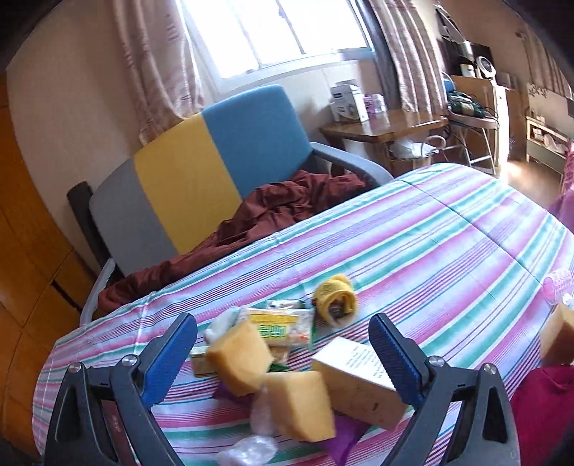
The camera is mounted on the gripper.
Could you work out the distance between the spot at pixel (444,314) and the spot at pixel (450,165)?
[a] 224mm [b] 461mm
[b] 461mm
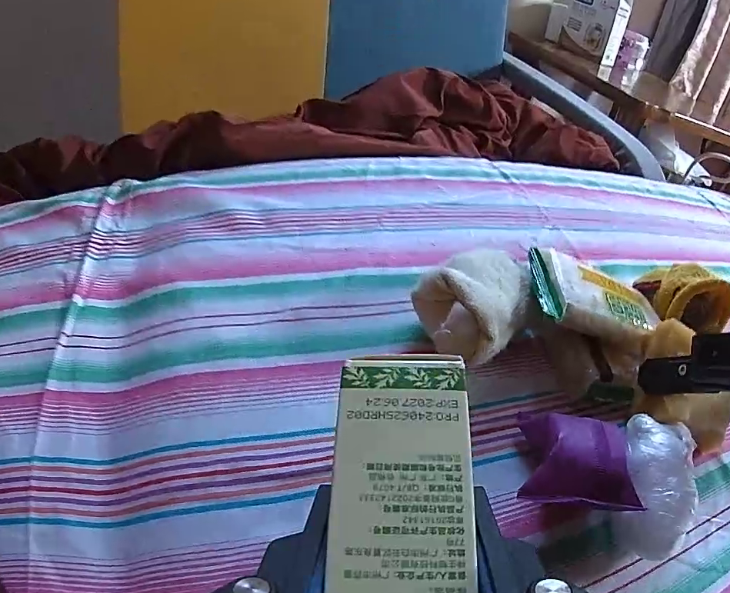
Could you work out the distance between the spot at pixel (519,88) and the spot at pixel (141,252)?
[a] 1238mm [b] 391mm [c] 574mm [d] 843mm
[d] 843mm
